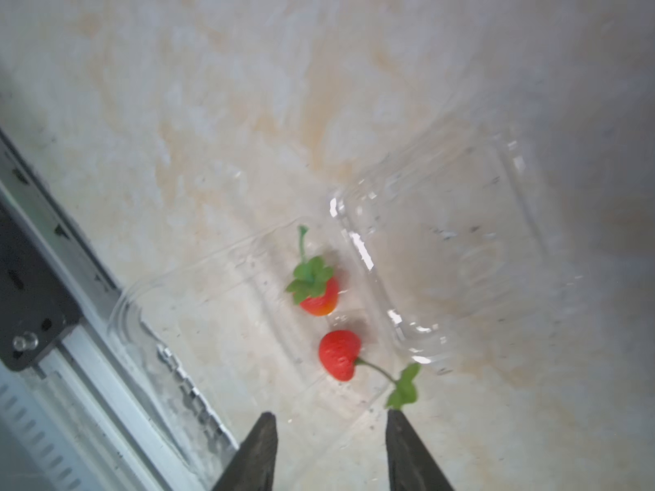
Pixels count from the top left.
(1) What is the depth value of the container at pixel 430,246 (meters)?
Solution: 0.154m.
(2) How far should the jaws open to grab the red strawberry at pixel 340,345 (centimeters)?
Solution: 2.2cm.
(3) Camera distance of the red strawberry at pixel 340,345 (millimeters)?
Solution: 157mm.
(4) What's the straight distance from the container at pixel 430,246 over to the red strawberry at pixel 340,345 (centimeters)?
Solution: 7.3cm.
